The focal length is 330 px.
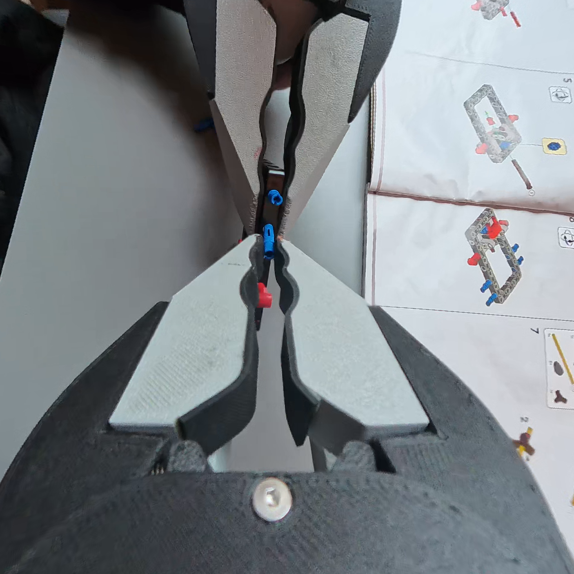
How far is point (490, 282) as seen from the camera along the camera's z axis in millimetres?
250

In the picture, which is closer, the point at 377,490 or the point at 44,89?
the point at 377,490

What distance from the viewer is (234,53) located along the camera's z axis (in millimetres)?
131

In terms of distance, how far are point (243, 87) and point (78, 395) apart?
129 mm

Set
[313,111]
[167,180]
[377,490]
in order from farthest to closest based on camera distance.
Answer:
1. [167,180]
2. [313,111]
3. [377,490]

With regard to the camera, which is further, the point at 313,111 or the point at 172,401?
the point at 313,111

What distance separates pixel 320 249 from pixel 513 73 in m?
0.224

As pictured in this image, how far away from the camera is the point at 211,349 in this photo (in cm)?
8.0

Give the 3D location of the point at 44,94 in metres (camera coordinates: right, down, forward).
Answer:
(-0.199, -0.156, 0.250)

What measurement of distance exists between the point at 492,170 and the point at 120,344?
28.3cm

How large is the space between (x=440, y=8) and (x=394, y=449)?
360 millimetres

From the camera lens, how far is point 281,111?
250mm

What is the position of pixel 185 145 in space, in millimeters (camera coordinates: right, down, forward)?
(-78, -106, 236)

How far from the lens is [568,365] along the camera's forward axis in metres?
0.250

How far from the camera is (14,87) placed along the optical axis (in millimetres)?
242

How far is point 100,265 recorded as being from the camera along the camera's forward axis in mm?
218

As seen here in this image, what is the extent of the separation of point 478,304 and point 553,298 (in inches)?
2.33

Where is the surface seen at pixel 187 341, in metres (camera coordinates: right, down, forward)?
(-0.026, 0.014, 0.082)

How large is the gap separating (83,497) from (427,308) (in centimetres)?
23.1

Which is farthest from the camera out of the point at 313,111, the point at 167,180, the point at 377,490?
the point at 167,180

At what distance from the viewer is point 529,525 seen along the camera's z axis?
0.055 metres

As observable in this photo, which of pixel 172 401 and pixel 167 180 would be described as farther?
pixel 167 180

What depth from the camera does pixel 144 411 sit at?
66 mm
